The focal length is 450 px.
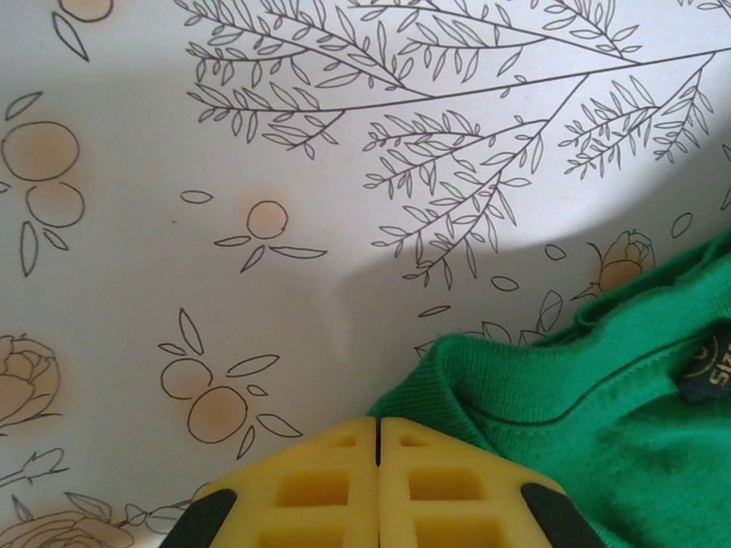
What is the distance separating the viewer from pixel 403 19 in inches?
3.81

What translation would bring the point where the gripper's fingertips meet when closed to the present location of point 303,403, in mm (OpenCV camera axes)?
(-16, -6, 4)

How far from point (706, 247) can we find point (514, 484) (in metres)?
0.095

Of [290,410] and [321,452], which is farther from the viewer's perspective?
[290,410]

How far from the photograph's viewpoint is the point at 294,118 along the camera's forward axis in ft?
0.305

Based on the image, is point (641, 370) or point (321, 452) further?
point (641, 370)

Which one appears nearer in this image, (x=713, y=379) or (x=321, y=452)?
(x=321, y=452)

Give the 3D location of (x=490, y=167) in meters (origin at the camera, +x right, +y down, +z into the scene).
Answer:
(0.028, -0.025, 0.104)

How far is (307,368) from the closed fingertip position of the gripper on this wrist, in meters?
0.021

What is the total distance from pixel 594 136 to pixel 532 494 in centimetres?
8.8

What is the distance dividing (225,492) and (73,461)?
4.6 cm

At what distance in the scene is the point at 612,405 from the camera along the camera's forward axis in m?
0.102

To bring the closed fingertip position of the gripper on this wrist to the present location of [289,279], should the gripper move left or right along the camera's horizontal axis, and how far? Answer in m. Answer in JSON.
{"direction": "left", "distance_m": 0.019}

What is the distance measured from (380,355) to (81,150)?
0.240ft

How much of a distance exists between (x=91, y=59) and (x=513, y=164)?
3.57 inches

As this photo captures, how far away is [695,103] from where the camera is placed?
0.117 m

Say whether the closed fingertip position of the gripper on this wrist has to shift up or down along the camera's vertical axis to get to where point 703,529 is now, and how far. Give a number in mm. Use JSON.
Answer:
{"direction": "down", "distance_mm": 26}

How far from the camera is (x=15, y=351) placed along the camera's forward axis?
0.275 feet

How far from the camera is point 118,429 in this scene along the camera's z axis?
8.9 cm

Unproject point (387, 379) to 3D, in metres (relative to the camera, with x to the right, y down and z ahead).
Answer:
(0.004, 0.024, 0.102)

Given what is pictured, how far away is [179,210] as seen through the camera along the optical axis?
0.292 ft

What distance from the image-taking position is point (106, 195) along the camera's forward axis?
86 mm

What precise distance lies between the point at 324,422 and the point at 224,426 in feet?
0.070

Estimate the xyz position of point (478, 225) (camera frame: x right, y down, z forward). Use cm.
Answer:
(2.5, -1.2, 10.4)

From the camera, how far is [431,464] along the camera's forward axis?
0.071m
